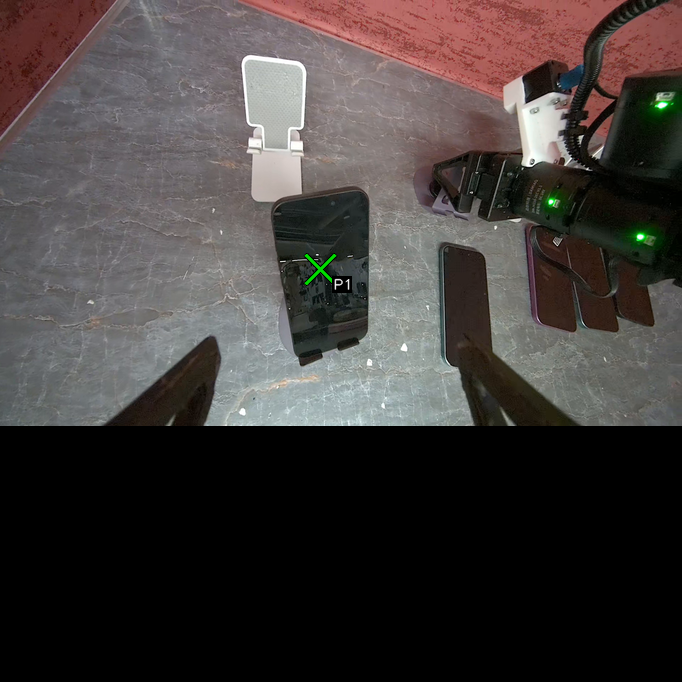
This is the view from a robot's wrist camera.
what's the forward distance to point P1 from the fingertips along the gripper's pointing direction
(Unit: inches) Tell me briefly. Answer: 3.3 inches.
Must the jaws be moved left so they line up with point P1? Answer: Yes
